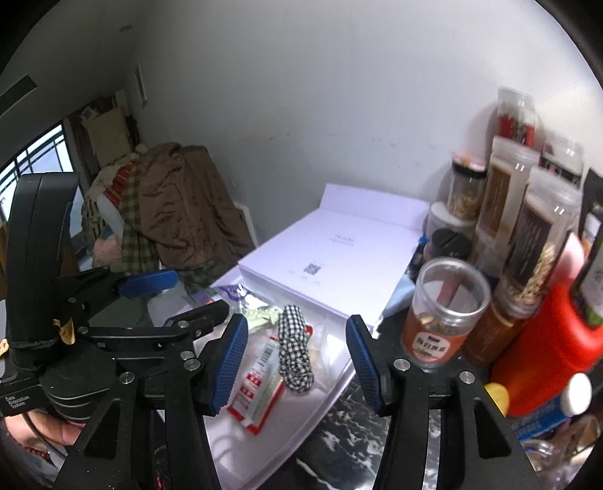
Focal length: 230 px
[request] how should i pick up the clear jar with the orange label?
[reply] gently, around its sides
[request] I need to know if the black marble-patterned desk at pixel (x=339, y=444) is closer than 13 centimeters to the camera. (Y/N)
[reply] N
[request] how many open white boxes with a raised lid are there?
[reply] there is one open white box.
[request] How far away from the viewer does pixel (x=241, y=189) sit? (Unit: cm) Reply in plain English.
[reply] 83.4 centimeters or so.
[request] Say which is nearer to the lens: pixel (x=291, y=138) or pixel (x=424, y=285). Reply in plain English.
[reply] Pixel (x=424, y=285) is nearer.
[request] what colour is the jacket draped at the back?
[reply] the jacket is brown.
